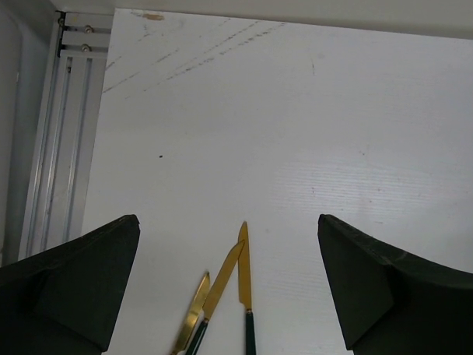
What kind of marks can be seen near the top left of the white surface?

There are scuffs and scratch-like streaks on it.

can u tell if the metal rail near 56,145 is left or right of gripper

Left

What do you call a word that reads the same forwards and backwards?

A palindrome

Would a 0.1 meters advance of the TCP along its approach vector fall short of the metal rail near 56,145?

Yes

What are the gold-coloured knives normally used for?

Cutting or spreading food

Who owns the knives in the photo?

The photo can't tell

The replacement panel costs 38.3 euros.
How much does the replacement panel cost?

The replacement panel costs 38.3 euros.

